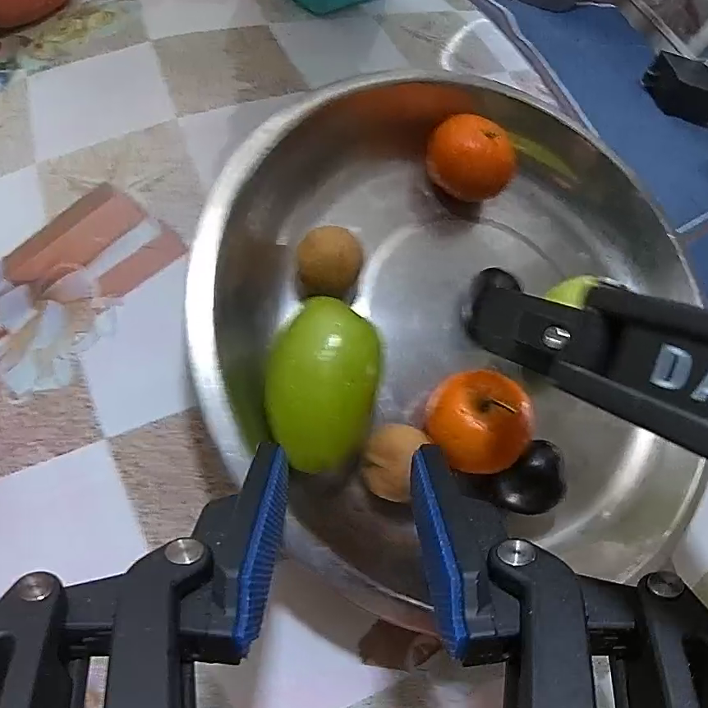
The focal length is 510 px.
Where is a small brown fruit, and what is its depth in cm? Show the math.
Pixel: (387, 458)
Edges: (379, 496), (405, 424)
Size in pixels = sqrt((405 - 379)^2 + (496 - 424)^2) = 77 px
True size ≈ 2.5 cm
Depth = focal length * true size / size in pixels = 510 * 2.5 / 77 = 16.6 cm
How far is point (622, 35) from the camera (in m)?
0.352
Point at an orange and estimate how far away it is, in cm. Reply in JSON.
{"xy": [469, 151], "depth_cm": 20.1}
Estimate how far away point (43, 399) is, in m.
0.157
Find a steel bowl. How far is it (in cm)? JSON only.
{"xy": [337, 158], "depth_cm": 20.5}
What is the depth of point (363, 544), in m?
0.154
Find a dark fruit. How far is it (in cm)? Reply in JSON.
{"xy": [529, 489], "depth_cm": 16.9}
